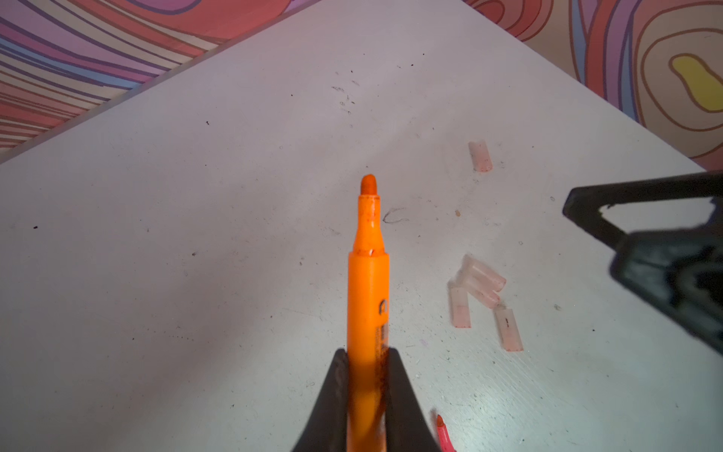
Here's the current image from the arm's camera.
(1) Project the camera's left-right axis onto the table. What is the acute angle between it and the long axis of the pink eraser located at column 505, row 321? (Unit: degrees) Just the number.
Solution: 83
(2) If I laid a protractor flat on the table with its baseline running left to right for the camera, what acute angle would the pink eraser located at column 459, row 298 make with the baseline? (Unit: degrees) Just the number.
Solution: 89
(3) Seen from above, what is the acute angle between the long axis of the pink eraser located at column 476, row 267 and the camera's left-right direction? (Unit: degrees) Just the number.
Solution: 35
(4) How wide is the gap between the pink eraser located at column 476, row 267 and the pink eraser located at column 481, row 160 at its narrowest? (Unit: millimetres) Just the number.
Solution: 107
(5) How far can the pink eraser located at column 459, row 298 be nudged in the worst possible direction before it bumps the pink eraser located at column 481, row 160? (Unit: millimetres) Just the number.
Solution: 144
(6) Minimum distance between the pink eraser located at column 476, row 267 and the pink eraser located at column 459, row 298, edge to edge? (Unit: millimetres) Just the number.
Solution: 22
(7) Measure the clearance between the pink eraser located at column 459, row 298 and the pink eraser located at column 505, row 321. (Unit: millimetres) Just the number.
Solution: 31
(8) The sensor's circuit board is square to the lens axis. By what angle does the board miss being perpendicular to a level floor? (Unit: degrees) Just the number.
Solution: 68
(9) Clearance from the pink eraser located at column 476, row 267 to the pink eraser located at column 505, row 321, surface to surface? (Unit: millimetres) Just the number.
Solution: 17
